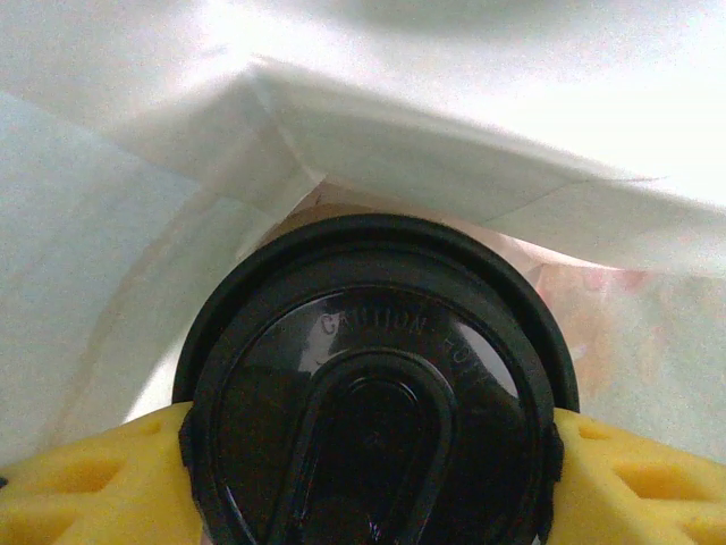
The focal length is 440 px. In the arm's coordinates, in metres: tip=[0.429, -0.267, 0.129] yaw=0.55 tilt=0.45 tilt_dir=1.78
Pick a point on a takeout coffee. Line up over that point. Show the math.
Takeout coffee: pixel (374, 375)
Spot straight below the gripper: (368, 434)
Offset right in the picture ≈ 0.000 m
Offset up in the picture ≈ 0.015 m
Picture right, in the arm's axes = (cos(yaw), sin(yaw)) = (cos(0.55), sin(0.55)) = (0.853, 0.523)
Picture up, in the arm's axes = (-sin(yaw), cos(yaw)) = (-0.523, 0.853)
Move = offset right * picture right + offset up * picture up = 0.000 * (0.853, 0.523) + 0.015 * (-0.523, 0.853) = (-0.008, 0.013) m
Target = tip + move = (0.429, -0.267) + (-0.008, 0.013) = (0.421, -0.254) m
Length of the move = sqrt((-0.008)^2 + 0.013^2) = 0.015 m
Lined up before the move (within 0.02 m)? 0.015 < 0.02, so yes
